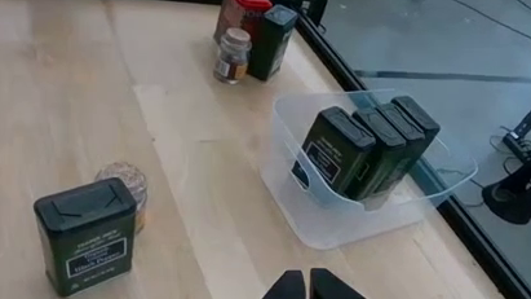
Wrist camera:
Work out how long the small jar at (234, 42) is.
=> The estimate for the length of the small jar at (234, 42) is 6.5 cm.
Estimate the small jar at (234, 42)'s real width, not how big it looks in the image.
=> The small jar at (234, 42) is roughly 3.8 cm across.
Find the depth of the small jar at (234, 42).
=> The small jar at (234, 42) appears at a camera distance of 50.8 cm.
